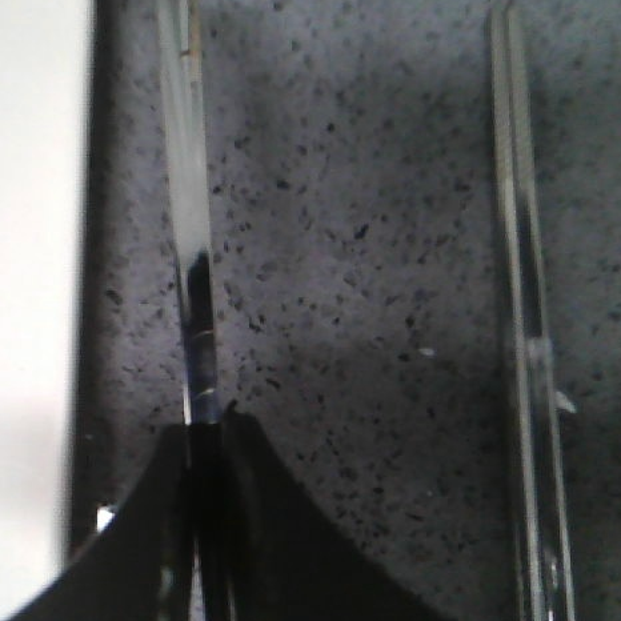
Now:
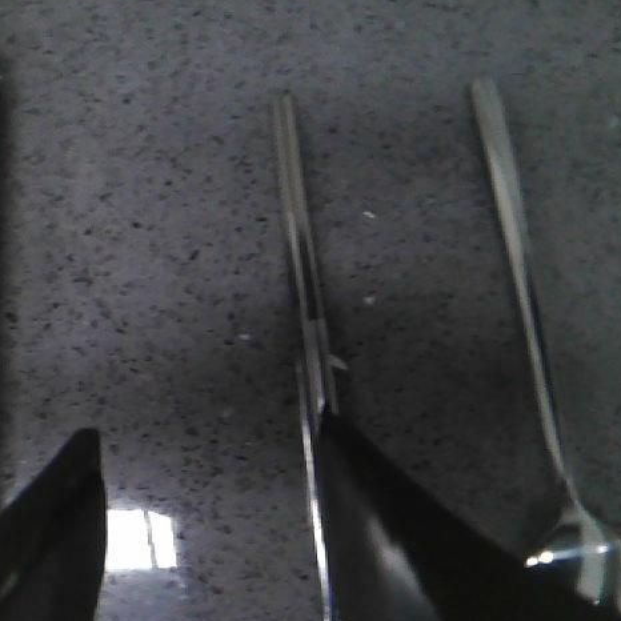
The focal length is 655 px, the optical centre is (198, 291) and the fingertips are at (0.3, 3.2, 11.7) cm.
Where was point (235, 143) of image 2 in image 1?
[430, 74]
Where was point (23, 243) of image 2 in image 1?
[131, 199]
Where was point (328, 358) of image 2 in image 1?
[552, 395]
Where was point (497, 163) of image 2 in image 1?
out of view
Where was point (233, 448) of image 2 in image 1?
[405, 502]
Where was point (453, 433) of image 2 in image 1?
out of view
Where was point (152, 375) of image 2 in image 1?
[296, 391]
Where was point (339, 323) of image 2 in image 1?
[568, 345]
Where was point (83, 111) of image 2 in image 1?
[217, 19]
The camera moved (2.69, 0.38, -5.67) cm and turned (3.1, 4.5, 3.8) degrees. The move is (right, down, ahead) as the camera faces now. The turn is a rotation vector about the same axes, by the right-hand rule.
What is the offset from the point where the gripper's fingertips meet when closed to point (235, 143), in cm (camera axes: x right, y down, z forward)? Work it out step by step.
In image 1: (430, 74)
Lens distortion: small
Corrected for the turn = (430, 74) rotated by (-3.1, -4.5, -3.8) degrees = (357, 105)
Shift in x = 357 - 235 = 122 px
Pixels from centre = 357 - 198 = 159 px
Depth = (focal length * move right - pixels from centre * move ahead) / shift = (655 * 2.69 - 159 * (-5.67)) / 122 = (1761.95 - (-901.53)) / 122 = 2663.48 / 122 = 21.8 cm
Right of the camera = (x - centre x) * depth / focal length = (235 - 198) * 21.8 / 655 = 1.2 cm
Down from the camera = (y - centre y) * depth / focal length = (143 - 291) * 21.8 / 655 = -4.9 cm
Offset = (right, down, depth) - fingertips = (1.2, -4.9, 21.8) - (0.3, 3.2, 11.7) = (0.9, -8.1, 10.1) cm
If I closed now, would that point be between the fingertips? no
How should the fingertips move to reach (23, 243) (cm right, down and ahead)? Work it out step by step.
In image 1: (131, 199)
Lens distortion: small
Corrected for the turn = (131, 199) rotated by (-3.1, -4.5, -3.8) degrees = (74, 240)
Shift in x = 74 - 23 = 51 px
Pixels from centre = 74 - 198 = -124 px
Depth = (focal length * move right - pixels from centre * move ahead) / shift = (655 * 2.69 - (-124) * (-5.67)) / 51 = (1761.95 - 703.08) / 51 = 1058.87 / 51 = 20.8 cm
Right of the camera = (x - centre x) * depth / focal length = (23 - 198) * 20.8 / 655 = -5.6 cm
Down from the camera = (y - centre y) * depth / focal length = (243 - 291) * 20.8 / 655 = -1.5 cm
Offset = (right, down, depth) - fingertips = (-5.6, -1.5, 20.8) - (0.3, 3.2, 11.7) = (-5.9, -4.7, 9.1) cm
If I closed now, would that point be between the fingertips? no
